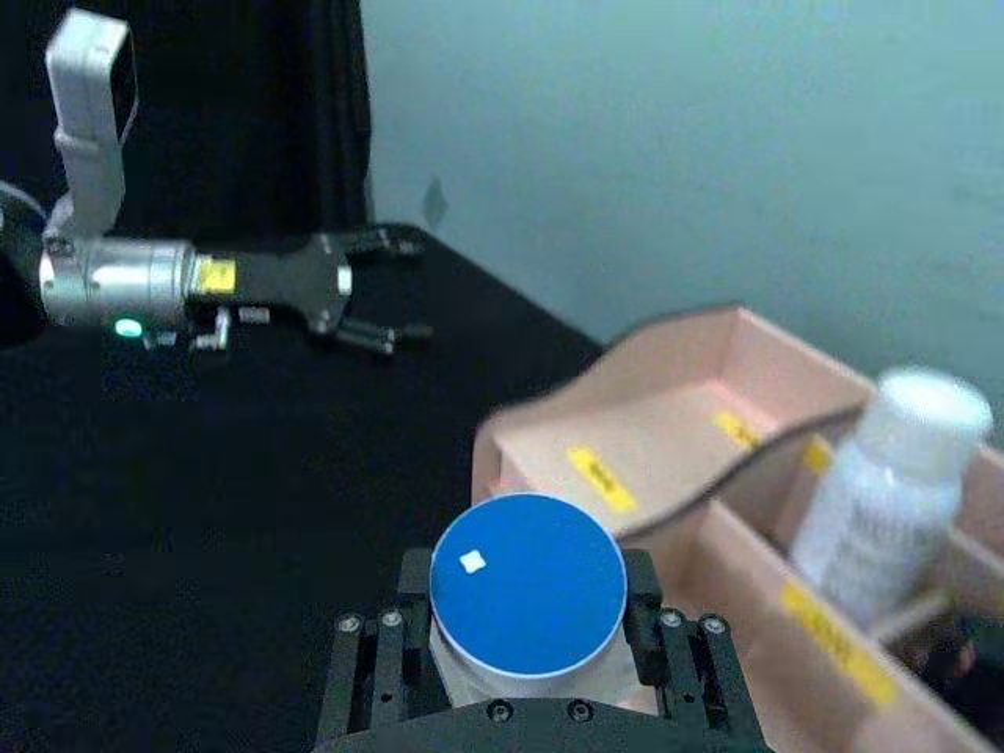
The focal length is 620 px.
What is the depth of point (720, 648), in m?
0.127
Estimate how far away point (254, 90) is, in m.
0.859
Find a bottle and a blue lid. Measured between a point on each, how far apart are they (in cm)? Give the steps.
Bottle: at (887, 501), depth ≈ 21.6 cm
Blue lid: at (527, 571), depth ≈ 14.7 cm
Offset in the image plane ≈ 13.0 cm
Depth offset = 21.6 - 14.7 = 6.9 cm
Straight-line distance = √(offset in the image plane² + depth offset²) = √(13.0² + 6.9²) = 14.7 cm
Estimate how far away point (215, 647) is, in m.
0.323
